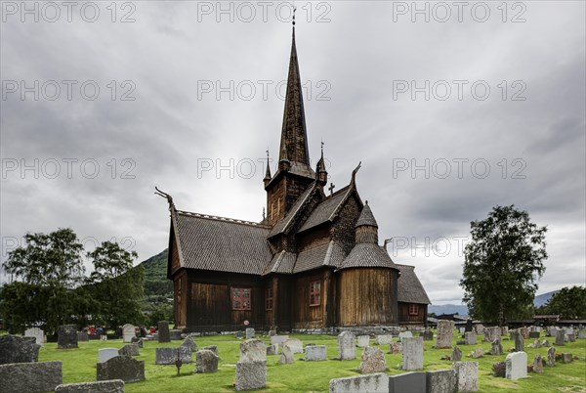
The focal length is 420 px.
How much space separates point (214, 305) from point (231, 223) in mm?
7917

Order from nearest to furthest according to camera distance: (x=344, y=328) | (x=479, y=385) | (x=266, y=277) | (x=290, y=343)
(x=479, y=385)
(x=290, y=343)
(x=344, y=328)
(x=266, y=277)

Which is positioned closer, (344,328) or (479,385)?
(479,385)

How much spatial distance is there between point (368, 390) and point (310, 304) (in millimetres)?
22070

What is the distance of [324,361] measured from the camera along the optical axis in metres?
14.7

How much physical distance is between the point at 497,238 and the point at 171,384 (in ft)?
133

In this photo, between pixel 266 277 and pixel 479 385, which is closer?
pixel 479 385

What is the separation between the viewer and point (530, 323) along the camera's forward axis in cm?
4256

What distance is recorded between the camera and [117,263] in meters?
45.2

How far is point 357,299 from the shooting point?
86.6ft

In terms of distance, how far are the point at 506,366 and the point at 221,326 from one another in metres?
21.2

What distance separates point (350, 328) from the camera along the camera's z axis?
85.8 feet

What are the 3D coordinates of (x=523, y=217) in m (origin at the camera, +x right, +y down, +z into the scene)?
(23.47, 2.13, 42.44)

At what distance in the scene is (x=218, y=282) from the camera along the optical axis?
30281 millimetres

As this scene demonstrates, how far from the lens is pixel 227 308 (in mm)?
30188

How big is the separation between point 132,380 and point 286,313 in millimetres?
20988

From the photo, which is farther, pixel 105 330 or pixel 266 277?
pixel 105 330

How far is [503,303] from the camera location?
40562 millimetres

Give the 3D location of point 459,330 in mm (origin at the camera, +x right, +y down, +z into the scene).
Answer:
(14467, 11667, 36281)

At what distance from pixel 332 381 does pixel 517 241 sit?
40971 millimetres

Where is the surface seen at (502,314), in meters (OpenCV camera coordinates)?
(20.60, 11.57, 41.06)

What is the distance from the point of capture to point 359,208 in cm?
3122

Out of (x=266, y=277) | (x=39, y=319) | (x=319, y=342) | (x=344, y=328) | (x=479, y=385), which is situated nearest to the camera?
(x=479, y=385)
